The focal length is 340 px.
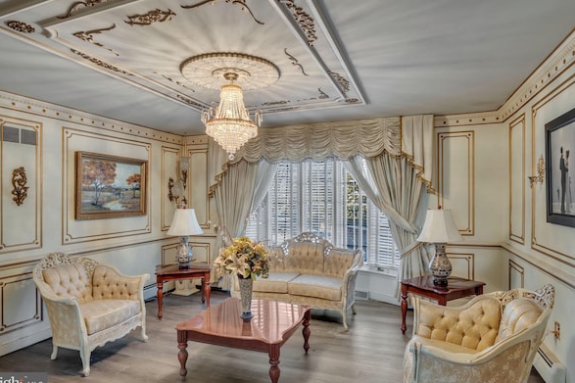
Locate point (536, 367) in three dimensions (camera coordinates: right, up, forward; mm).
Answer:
(2056, -1455, 2815)

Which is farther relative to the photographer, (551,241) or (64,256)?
(64,256)

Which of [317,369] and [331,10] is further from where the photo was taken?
[317,369]

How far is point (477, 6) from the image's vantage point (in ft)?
5.64

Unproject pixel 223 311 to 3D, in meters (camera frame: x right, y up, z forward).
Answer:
(-0.59, -1.12, 3.20)

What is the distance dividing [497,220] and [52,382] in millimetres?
4629

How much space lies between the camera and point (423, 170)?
164 inches

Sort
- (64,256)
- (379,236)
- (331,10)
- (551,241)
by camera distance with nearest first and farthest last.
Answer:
(331,10) < (551,241) < (64,256) < (379,236)

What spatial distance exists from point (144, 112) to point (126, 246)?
1.81 meters

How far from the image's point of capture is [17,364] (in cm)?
306

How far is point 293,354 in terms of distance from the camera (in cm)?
320

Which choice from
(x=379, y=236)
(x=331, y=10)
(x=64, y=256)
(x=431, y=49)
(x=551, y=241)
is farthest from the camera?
(x=379, y=236)

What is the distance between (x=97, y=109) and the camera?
3.88 metres

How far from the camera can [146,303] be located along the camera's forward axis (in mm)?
4778

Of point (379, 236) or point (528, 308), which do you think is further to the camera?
point (379, 236)

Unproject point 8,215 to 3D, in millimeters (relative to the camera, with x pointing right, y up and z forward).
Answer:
(-2661, -232, 3308)

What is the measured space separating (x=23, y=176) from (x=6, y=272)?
0.92 meters

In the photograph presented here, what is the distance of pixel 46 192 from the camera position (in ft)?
12.0

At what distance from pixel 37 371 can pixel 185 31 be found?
9.93ft

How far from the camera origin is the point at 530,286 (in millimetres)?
3072

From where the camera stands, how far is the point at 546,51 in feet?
7.50

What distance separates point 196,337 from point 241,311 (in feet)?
1.67

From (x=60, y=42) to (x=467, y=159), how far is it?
13.6ft
